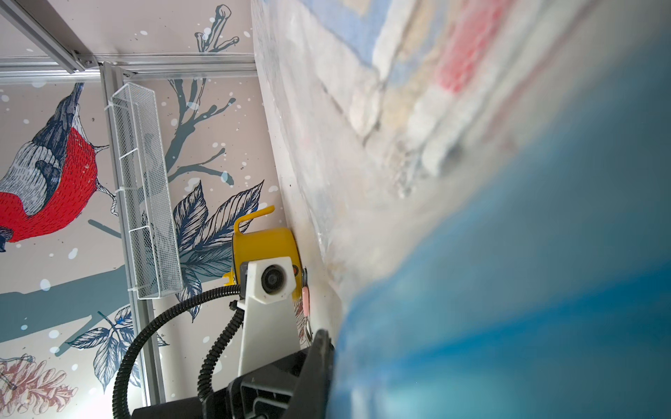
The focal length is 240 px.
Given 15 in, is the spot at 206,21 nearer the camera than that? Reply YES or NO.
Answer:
NO
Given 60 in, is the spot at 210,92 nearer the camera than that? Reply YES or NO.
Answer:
YES
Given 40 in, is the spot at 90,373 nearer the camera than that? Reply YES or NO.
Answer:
YES
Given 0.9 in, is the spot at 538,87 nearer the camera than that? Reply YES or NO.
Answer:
NO
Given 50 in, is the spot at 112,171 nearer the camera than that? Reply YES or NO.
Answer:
YES
